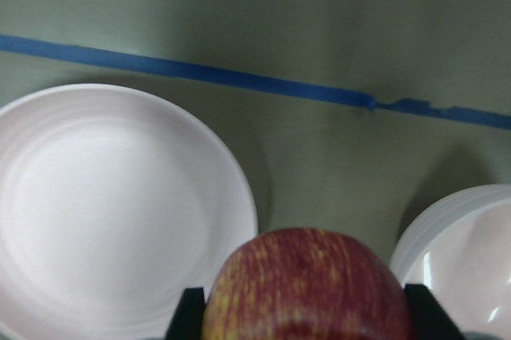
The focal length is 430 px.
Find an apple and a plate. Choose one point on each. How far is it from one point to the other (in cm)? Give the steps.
Apple: at (304, 299), depth ≈ 11.9 cm
Plate: at (110, 204), depth ≈ 29.7 cm
Difference across the image ≈ 12.0 cm
Depth difference = 29.7 - 11.9 = 17.8 cm
Total distance = √(difference across the image² + depth difference²) = √(12.0² + 17.8²) = 21.5 cm
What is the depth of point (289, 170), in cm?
30.2
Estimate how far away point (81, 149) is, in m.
0.28
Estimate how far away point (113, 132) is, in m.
0.28
